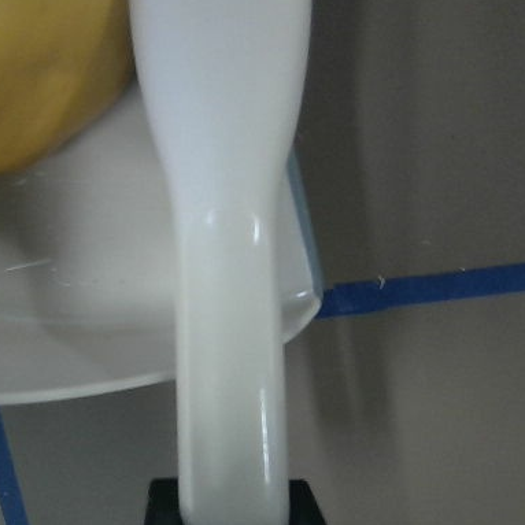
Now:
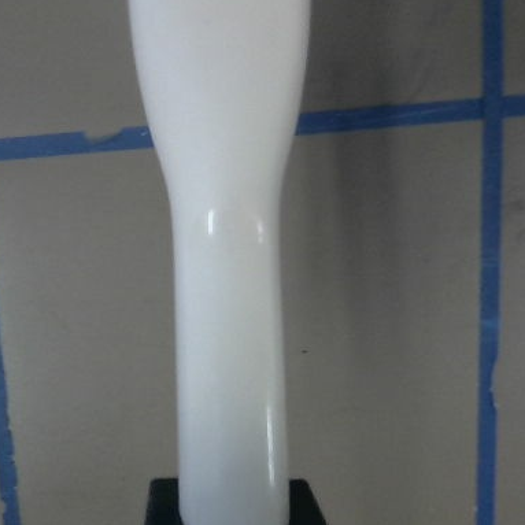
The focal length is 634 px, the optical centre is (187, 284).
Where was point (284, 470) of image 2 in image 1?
moved
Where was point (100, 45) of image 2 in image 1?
out of view
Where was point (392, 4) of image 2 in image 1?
out of view
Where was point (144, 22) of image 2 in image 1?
moved
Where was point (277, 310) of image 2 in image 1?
moved
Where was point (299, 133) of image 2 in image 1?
out of view
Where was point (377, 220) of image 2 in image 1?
out of view
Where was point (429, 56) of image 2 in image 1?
out of view
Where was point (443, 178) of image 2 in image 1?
out of view
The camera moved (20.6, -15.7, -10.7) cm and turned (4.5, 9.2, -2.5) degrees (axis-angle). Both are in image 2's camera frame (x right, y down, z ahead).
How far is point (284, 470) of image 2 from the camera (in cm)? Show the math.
Match in image 1: it moved, so can't triangulate
Depth by eye ~ 13.4 cm
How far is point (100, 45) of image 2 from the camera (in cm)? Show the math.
Match in image 1: out of view, so can't triangulate
Depth by eye ~ 28.7 cm
